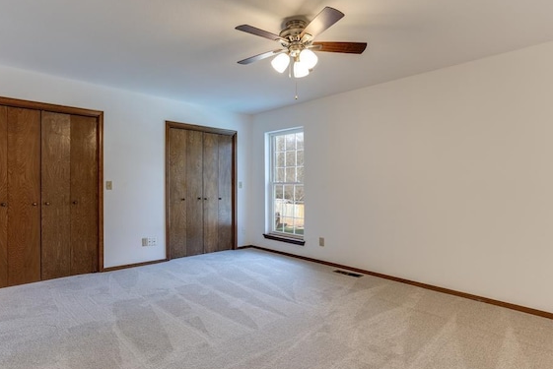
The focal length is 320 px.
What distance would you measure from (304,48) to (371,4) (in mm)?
528

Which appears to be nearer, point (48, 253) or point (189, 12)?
point (189, 12)

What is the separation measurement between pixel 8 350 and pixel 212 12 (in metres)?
2.73

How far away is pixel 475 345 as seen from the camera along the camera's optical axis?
89.0 inches

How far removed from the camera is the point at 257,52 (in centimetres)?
297

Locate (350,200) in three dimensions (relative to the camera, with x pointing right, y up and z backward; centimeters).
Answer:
(97, -21, -421)

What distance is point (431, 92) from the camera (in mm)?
3491

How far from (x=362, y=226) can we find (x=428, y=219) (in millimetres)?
817

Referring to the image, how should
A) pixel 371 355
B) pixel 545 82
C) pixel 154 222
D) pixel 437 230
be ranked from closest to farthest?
pixel 371 355 < pixel 545 82 < pixel 437 230 < pixel 154 222

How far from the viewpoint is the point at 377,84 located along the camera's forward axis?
3.91m

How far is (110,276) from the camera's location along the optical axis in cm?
377

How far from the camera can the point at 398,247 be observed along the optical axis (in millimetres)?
3754

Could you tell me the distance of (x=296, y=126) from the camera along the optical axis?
4867 millimetres

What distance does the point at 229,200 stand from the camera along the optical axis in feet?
17.7

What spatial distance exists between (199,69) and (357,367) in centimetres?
303

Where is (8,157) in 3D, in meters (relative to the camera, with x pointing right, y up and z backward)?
(-2.91, 0.29, -3.37)

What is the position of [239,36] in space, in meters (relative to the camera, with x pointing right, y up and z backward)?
(-0.31, 1.23, -2.62)

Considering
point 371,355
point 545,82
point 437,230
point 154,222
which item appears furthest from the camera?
point 154,222

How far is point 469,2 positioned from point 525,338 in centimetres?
244

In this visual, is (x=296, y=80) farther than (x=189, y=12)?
Yes

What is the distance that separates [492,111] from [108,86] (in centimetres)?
432

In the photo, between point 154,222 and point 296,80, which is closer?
point 296,80

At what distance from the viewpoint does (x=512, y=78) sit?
117 inches
